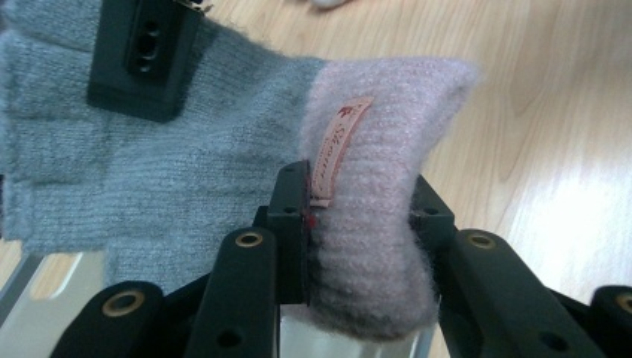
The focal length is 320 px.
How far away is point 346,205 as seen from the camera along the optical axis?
0.084m

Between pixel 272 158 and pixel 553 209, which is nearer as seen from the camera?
pixel 272 158

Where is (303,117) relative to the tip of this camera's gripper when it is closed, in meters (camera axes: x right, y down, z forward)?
(-0.014, -0.031, 0.008)

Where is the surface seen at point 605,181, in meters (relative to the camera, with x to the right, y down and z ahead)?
(0.198, 0.001, 0.219)

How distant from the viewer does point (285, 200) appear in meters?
0.079

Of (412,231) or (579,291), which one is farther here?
(579,291)

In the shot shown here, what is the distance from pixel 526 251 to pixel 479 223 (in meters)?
0.034

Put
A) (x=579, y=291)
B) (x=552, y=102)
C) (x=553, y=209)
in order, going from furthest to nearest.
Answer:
(x=552, y=102), (x=553, y=209), (x=579, y=291)

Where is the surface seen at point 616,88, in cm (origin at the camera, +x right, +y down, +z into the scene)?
(22.3, -6.7, 23.9)

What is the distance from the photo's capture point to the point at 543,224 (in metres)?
0.220

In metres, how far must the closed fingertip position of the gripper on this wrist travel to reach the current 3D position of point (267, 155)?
0.031

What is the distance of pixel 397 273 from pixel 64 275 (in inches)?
11.07

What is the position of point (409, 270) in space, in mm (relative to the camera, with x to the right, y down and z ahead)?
(22, 21, 75)

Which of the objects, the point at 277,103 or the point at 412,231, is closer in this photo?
the point at 412,231

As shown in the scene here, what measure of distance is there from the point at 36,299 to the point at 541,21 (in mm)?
459

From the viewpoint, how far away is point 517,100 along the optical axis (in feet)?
0.843

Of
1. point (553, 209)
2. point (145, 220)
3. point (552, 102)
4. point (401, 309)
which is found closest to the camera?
point (401, 309)

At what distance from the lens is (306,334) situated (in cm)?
23.2

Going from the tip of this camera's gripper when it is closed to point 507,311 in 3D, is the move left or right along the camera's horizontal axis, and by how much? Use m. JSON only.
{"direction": "right", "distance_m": 0.021}

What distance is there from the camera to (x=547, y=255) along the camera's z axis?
0.698 feet

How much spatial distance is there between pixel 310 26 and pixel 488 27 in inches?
6.94

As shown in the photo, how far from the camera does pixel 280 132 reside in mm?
119

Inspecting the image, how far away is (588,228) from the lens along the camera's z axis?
21.2 cm

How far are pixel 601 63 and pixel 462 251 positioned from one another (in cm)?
28.2

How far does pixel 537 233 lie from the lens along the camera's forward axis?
21.9 centimetres

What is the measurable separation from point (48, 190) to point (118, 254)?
0.108ft

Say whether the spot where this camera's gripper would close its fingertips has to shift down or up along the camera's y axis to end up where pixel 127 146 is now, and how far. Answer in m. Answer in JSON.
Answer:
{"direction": "up", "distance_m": 0.019}
